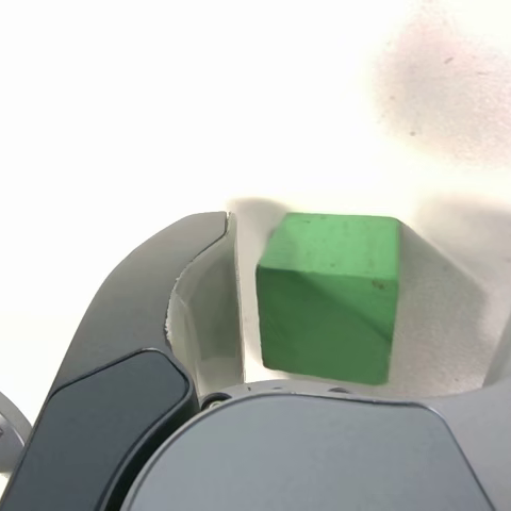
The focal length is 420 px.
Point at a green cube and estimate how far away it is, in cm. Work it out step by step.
Position in the image: (328, 266)
Edges: (258, 295), (396, 301)
Span in pixels = sqrt((396 - 258)^2 + (301 - 295)^2) = 138 px
Real span ≈ 3.7 cm
Depth = focal length * real span / span in pixels = 420 * 3.7 / 138 = 11.3 cm
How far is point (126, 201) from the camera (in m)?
0.174
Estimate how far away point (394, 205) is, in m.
0.136
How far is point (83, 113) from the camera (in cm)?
15.9
